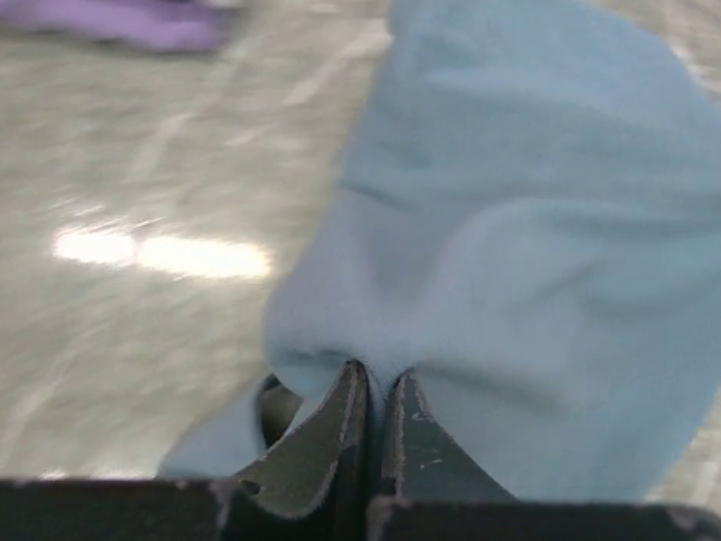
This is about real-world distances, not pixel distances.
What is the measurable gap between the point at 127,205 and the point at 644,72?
32.7 centimetres

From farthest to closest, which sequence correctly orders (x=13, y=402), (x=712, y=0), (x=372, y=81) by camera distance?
(x=712, y=0) > (x=372, y=81) > (x=13, y=402)

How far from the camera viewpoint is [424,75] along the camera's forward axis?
0.366m

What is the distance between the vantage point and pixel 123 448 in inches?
13.60

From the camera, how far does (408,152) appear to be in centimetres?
35.2

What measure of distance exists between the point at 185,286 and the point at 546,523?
0.347 meters

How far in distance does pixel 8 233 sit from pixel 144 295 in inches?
3.09

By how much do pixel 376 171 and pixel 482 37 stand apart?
0.366ft

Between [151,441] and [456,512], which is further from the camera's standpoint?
[151,441]

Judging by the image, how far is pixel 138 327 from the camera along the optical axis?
35.4cm

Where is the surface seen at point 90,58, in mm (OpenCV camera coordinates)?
(-154, -121, 367)

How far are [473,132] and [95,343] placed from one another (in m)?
0.246

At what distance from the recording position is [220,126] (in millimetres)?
374

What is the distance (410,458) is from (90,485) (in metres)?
0.058

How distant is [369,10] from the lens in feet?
1.303

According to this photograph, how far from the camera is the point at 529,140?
0.352m

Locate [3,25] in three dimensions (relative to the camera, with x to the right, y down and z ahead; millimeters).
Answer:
(-198, -136, 361)

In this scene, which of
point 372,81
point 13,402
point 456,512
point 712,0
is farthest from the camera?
point 712,0

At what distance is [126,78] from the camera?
1.209 feet

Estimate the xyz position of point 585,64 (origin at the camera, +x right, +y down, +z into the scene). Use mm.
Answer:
(140, -128, 374)

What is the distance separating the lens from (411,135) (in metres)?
0.355

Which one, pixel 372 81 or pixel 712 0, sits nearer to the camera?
pixel 372 81

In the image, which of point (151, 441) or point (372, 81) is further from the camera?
point (372, 81)
